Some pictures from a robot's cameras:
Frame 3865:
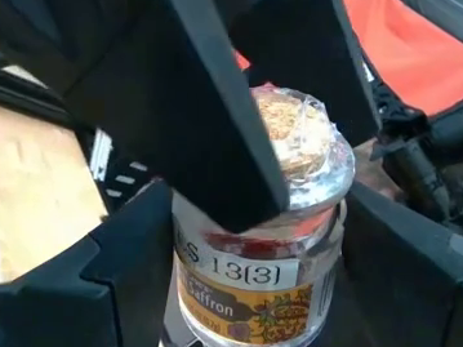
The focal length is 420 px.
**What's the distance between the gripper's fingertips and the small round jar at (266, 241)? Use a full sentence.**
The gap from the gripper tips to the small round jar at (266, 241) is around 0.028 m.

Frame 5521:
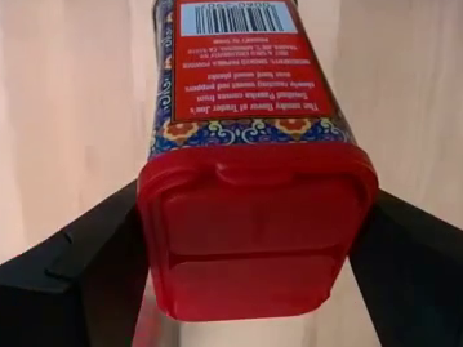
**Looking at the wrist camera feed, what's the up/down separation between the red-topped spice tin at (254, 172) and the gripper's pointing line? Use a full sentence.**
In the end effector frame, the vertical misalignment between the approach axis and the red-topped spice tin at (254, 172) is 0.022 m up.

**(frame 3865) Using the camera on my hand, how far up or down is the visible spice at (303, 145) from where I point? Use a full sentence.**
In the end effector frame, the vertical misalignment between the approach axis and the visible spice at (303, 145) is 0.024 m up.

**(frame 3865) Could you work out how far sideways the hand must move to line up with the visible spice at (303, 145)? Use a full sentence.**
Compared with the fingertips, the visible spice at (303, 145) sits off to the side by 0.008 m to the right.

